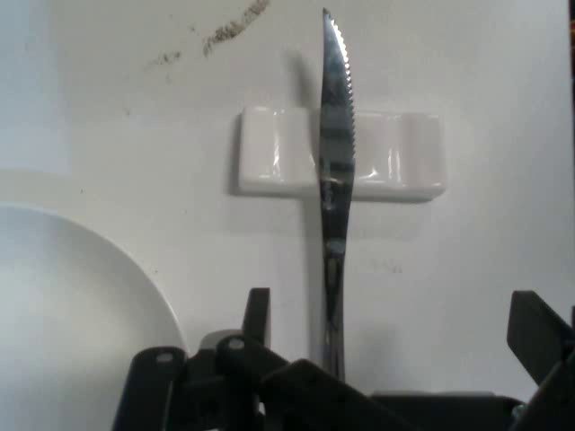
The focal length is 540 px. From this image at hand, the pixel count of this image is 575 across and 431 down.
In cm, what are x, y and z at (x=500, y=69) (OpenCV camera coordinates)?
(11.4, -7.8, 29.5)

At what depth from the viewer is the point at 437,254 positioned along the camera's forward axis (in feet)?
0.908

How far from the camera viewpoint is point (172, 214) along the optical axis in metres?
0.269

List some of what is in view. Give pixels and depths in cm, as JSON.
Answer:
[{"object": "knife", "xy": [335, 180], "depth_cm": 25.8}]

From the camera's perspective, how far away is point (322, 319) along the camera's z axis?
10.45 inches

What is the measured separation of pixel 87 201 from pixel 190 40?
9.7cm

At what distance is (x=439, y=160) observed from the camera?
267 mm

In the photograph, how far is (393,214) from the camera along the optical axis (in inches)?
10.95

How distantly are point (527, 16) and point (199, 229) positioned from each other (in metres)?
0.213

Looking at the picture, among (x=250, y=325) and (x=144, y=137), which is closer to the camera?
(x=250, y=325)

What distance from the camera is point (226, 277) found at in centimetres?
26.7

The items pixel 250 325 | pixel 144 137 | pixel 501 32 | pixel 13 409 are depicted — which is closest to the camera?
pixel 250 325

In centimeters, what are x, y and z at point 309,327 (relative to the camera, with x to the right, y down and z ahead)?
(1.0, 5.5, 26.7)

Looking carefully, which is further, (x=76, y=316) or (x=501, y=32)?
(x=501, y=32)

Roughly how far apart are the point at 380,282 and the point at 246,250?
6.9cm

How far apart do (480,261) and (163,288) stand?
159mm

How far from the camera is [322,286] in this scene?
267mm

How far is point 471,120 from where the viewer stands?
0.289 m
